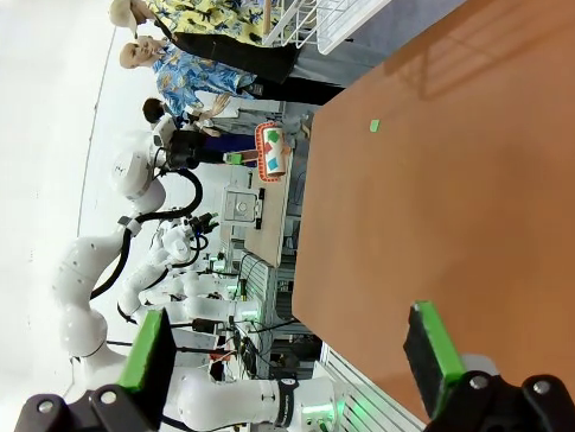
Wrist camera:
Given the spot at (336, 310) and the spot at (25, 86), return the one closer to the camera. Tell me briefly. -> Should be the spot at (336, 310).
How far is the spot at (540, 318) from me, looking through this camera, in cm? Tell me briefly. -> It's 37.5 cm away.
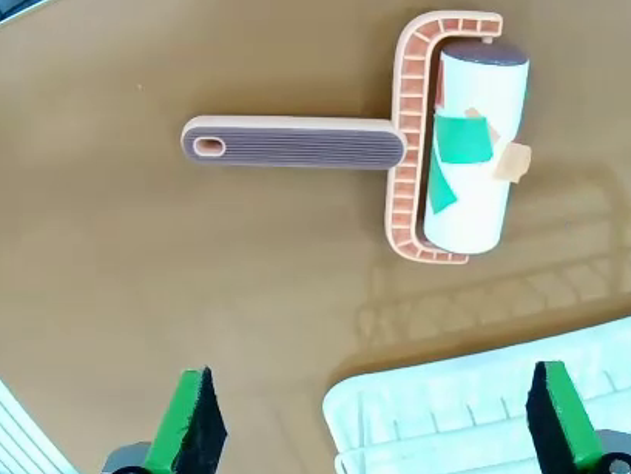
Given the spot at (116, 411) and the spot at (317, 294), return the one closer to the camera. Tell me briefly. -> Should be the spot at (317, 294).
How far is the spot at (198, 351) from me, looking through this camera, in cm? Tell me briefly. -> It's 37.7 cm away.
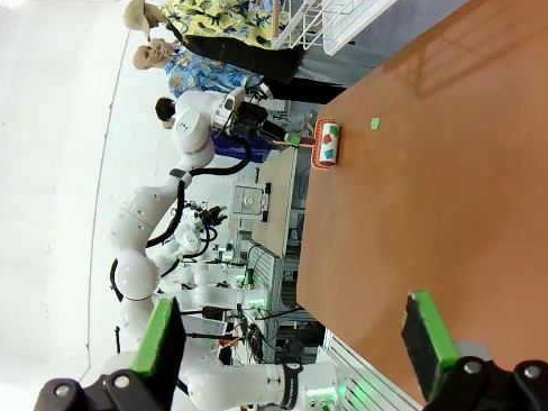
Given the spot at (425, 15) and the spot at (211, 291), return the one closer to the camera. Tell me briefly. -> Should be the spot at (425, 15).
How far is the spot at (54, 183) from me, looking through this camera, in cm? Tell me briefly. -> It's 340.7 cm away.
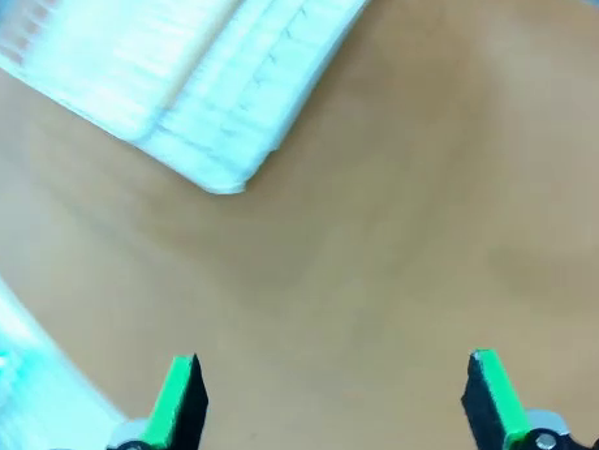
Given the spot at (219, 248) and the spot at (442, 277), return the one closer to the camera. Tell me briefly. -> Should be the spot at (442, 277).
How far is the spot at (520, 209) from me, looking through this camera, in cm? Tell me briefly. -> It's 35.1 cm away.
